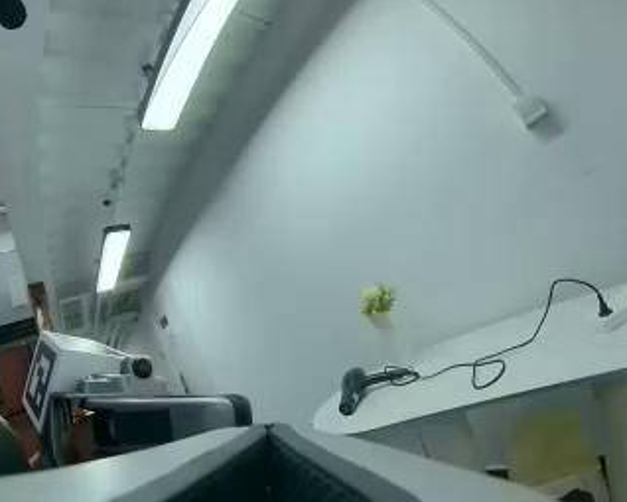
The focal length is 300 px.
Operator: How far does the camera sit from the spot at pixel column 322, row 235, in m? Just the number.
Robot: 1.57
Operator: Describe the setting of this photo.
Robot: It is an indoor room with pale walls, long ceiling lights and a white shelf or counter along the wall.
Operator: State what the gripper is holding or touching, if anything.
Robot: The gripper doesn't appear to be holding or touching anything.
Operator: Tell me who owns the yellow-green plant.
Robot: Can't tell from the photo.
Operator: The spot at pixel column 525, row 162 closer than the spot at pixel column 83, row 69?
Robot: Yes.
Operator: does the hair dryer seen at column 355, row 388 exceed 2 m in distance from the camera
Robot: No.
